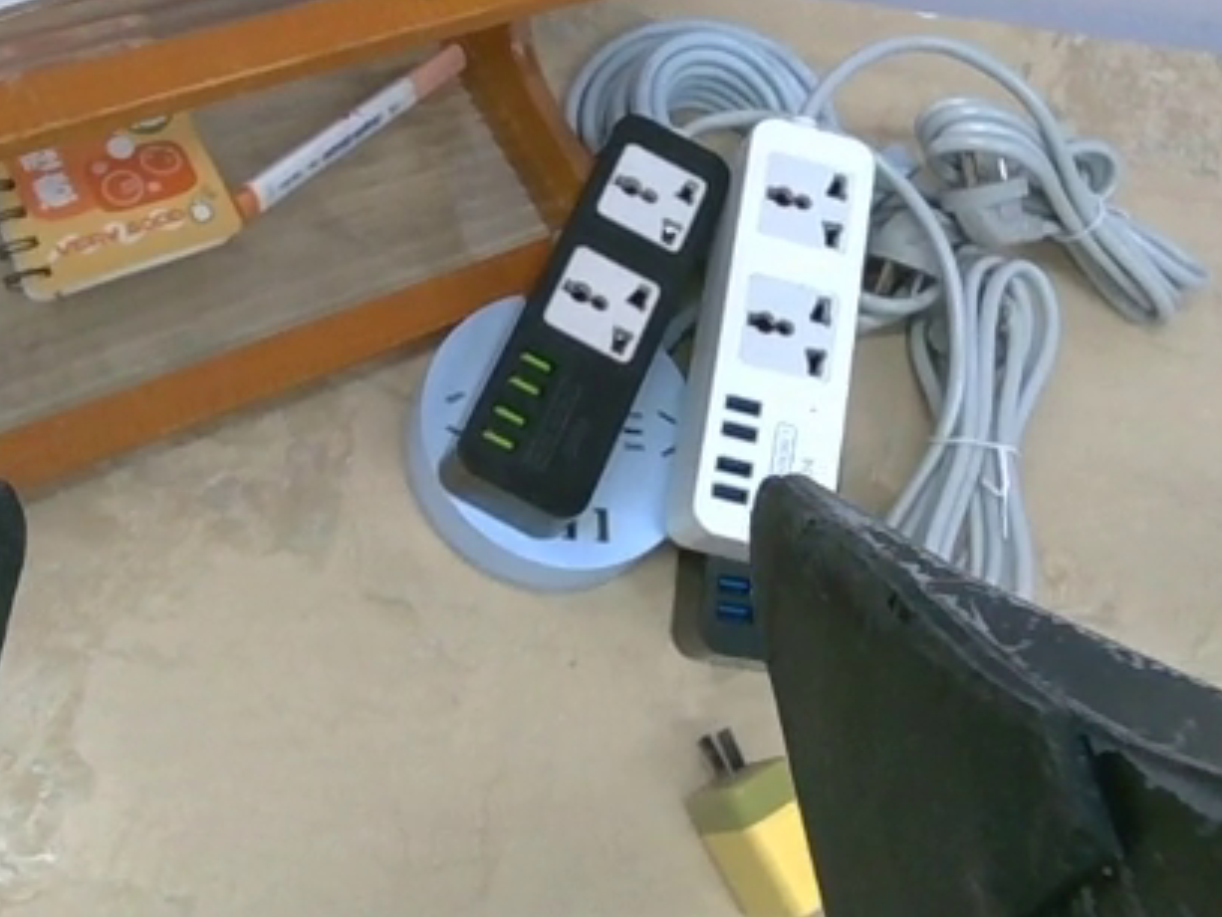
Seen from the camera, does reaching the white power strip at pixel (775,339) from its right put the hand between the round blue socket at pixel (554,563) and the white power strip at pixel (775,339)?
No.
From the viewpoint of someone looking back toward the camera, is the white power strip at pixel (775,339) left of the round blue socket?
Yes.
